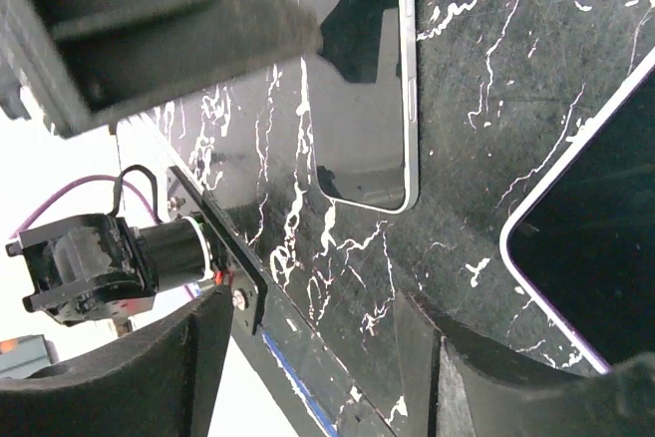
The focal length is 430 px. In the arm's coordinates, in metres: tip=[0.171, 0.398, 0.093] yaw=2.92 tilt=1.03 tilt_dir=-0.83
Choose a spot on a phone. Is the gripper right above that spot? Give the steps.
Phone: pixel (360, 70)
Where the gripper would land: (451, 246)
Gap right in the image ≈ -0.060 m
Gap up in the image ≈ 0.074 m
Image right, in the arm's axes = (cos(yaw), sin(yaw)) = (cos(2.92), sin(2.92)) = (-0.976, 0.220)
Image up, in the arm's axes = (-sin(yaw), cos(yaw)) = (-0.220, -0.976)
Move = gap right × image right + gap up × image up = -0.060 × (-0.976, 0.220) + 0.074 × (-0.220, -0.976) = (0.042, -0.085) m
Target = tip + move = (0.171, 0.398) + (0.042, -0.085) = (0.213, 0.313) m
Length of the move = √(0.042² + (-0.085)²) = 0.095 m
Lined up (within 0.02 m)? 0.095 ≥ 0.02, so no
